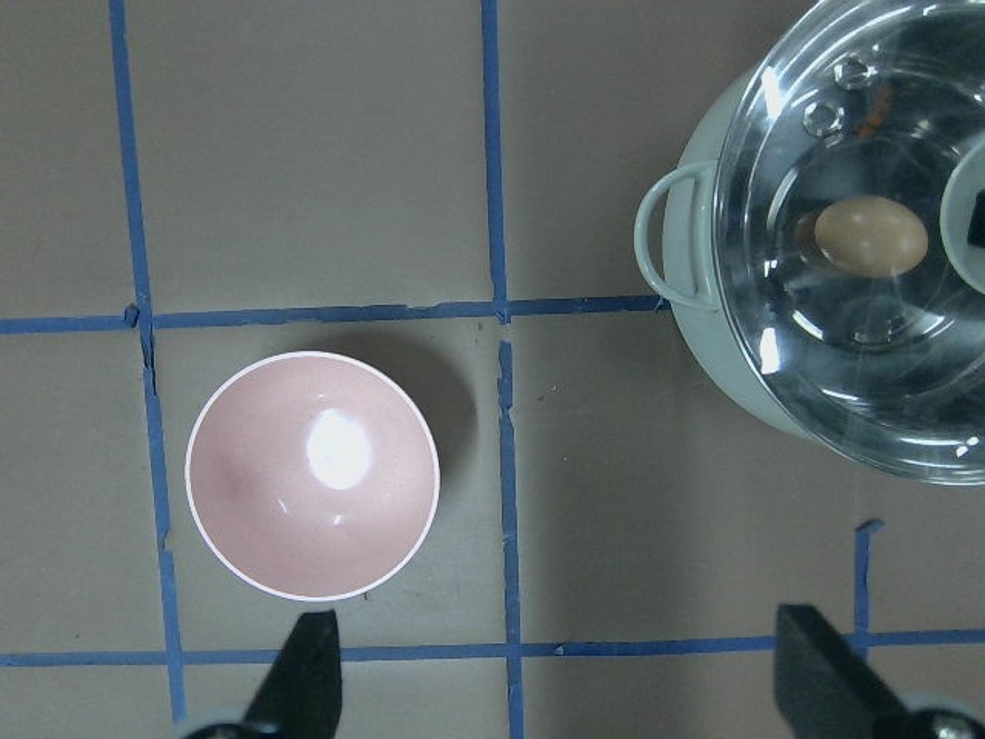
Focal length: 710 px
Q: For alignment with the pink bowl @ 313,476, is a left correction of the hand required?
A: Yes.
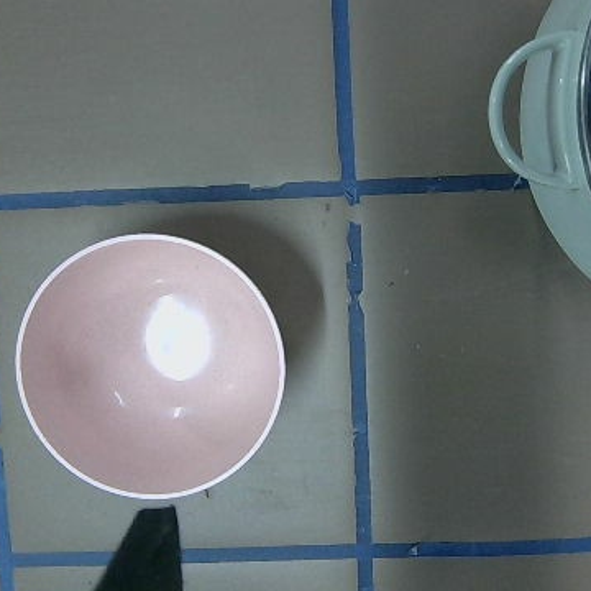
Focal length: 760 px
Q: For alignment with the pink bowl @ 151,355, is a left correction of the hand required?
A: Yes.
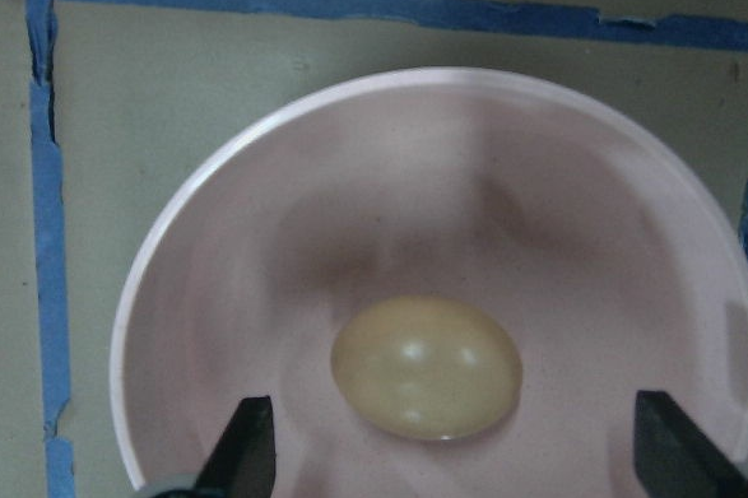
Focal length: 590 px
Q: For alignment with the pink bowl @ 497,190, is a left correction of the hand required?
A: No.
